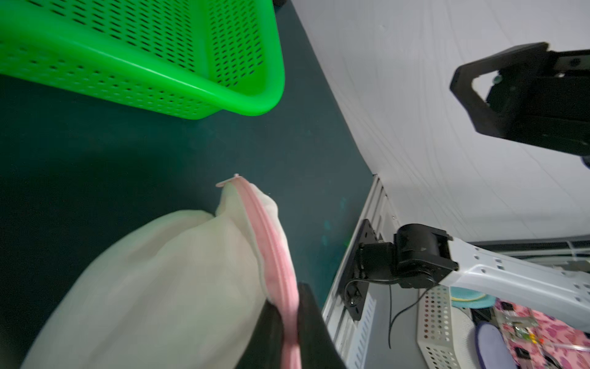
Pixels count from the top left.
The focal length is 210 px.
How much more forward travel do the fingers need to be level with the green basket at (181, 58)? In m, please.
approximately 0.199m

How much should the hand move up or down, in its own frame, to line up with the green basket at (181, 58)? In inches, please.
up 3.8in

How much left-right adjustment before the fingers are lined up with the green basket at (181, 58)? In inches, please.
left 4.8in

